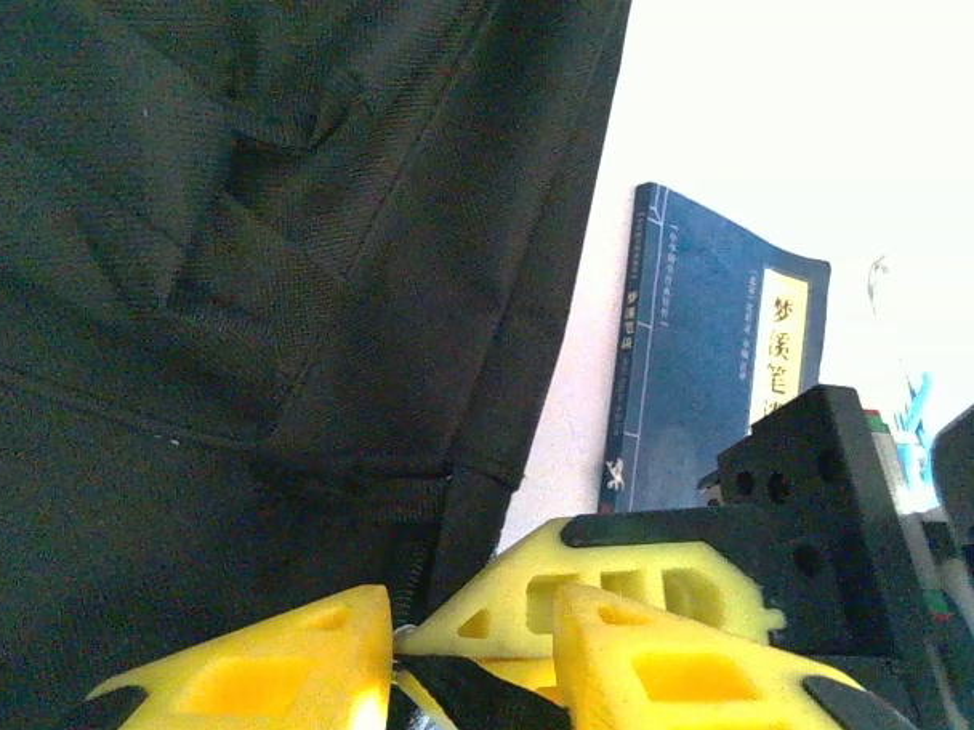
**Question:** How far is the dark fabric seen at column 513, row 727 from where the fingertips are? Give it in mm.
**Answer:** 20 mm

**Question:** lateral offset of the yellow label seen at column 784, row 295 from the end effector's fingertips. Give it in mm.
**Answer:** right: 168 mm

**Question:** Estimate how much forward motion is left before the fingertips come level with the thin blue book seen at column 723, row 308. Give it in mm.
**Answer:** 228 mm

**Question:** Relative to the gripper, where exactly is the black backpack seen at column 266, row 239: left/right, above/below, ahead/behind? Give it in mm.
**Answer:** left: 44 mm; up: 42 mm; forward: 64 mm

**Question:** Do we move right or left to line up with the thin blue book seen at column 723, row 308?
**Answer:** right

**Question:** Robot, how far forward along the approach axis is the yellow label seen at column 784, row 295 from your fingertips? Give it in mm.
**Answer:** 253 mm

